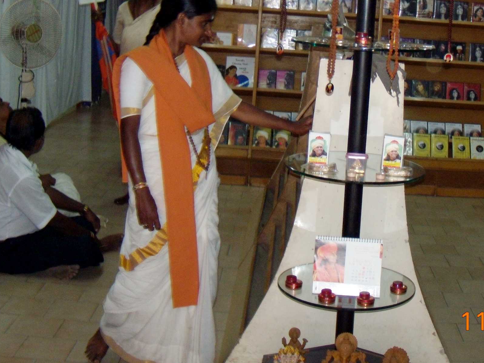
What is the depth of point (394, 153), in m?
2.69
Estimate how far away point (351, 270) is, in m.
2.66
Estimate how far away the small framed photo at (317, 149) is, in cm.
255.8
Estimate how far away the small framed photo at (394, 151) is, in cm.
269.5
